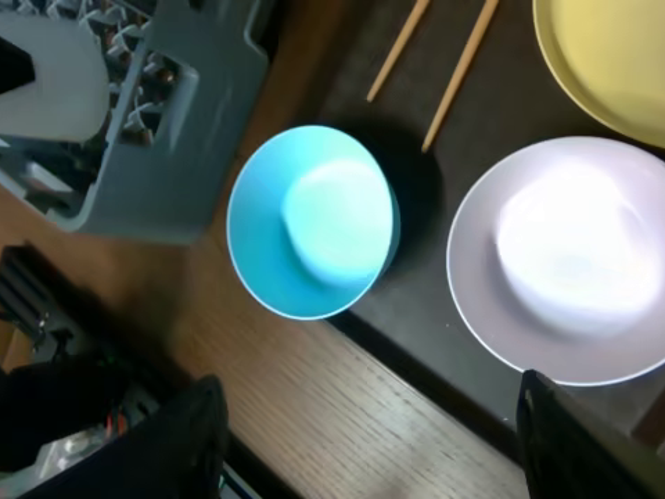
**Question:** Between the spot at pixel (504, 440) and the spot at pixel (595, 229), how far is it? [centimeters] No need to be exact.
**Answer:** 14 cm

**Question:** Give the depth of the spot at pixel (459, 356) relative to the camera. [centimeters] No need to be exact.
**Answer:** 28 cm

**Question:** Compute the depth difference, the spot at pixel (81, 277) minus the spot at pixel (94, 53). [centimeters] No need to be exact.
**Answer:** 18 cm

